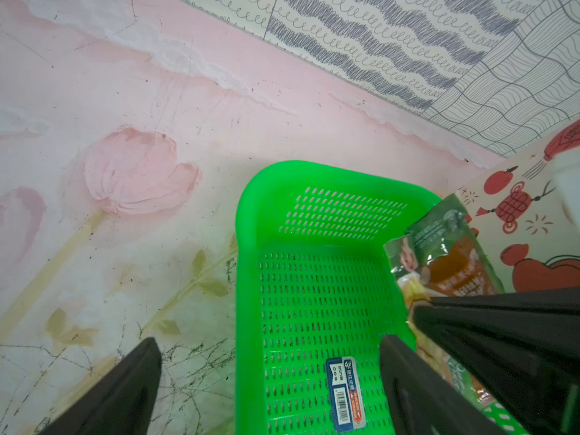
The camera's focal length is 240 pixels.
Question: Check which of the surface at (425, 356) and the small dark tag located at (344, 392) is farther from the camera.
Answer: The small dark tag located at (344, 392)

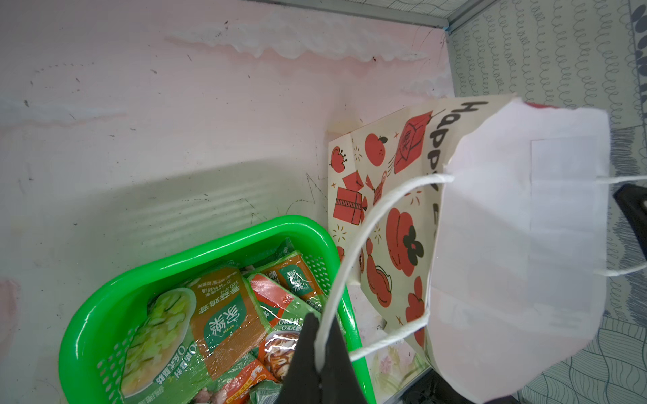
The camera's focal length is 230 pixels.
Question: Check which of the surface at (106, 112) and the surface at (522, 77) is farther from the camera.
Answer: The surface at (522, 77)

